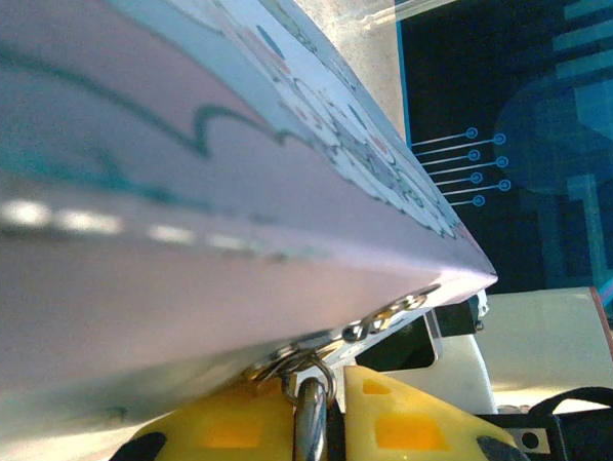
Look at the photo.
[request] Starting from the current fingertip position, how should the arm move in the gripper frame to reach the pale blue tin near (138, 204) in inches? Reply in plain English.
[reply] For the tool tip to get to the pale blue tin near (138, 204), move it 0.6 in left, 2.4 in up and 1.5 in back.
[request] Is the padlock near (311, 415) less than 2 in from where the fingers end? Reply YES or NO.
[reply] YES.
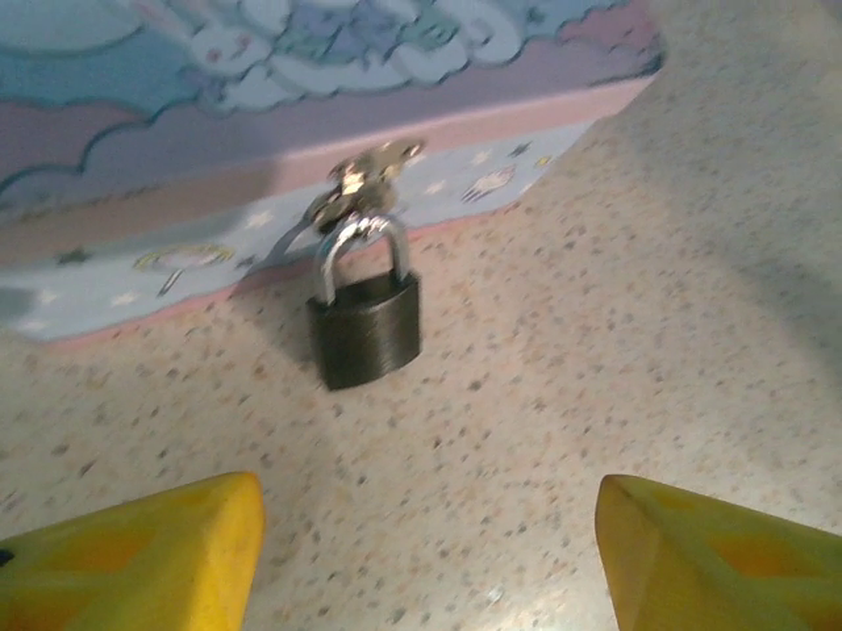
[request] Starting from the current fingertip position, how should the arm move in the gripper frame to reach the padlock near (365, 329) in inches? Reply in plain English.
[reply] For the tool tip to get to the padlock near (365, 329), move it 0.7 in left, 0.3 in up and 2.0 in forward.
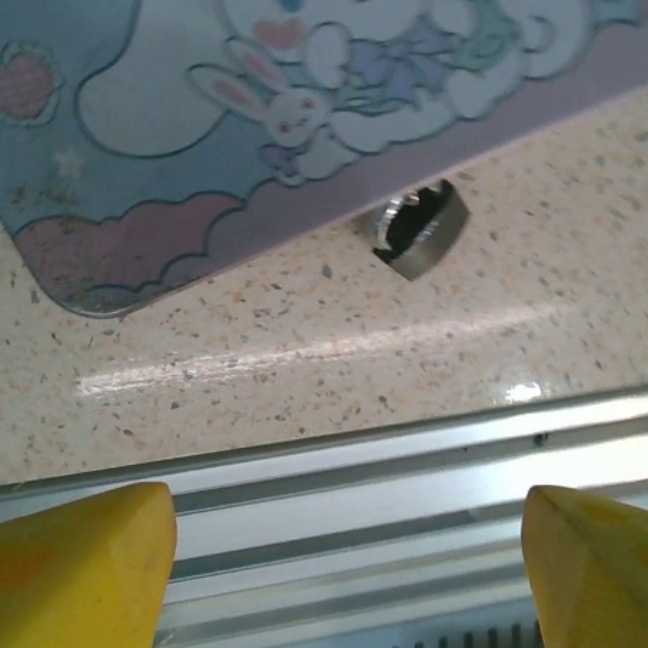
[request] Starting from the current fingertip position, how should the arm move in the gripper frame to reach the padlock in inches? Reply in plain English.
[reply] For the tool tip to get to the padlock, move it 0.8 in right, 0.6 in up and 3.8 in forward.
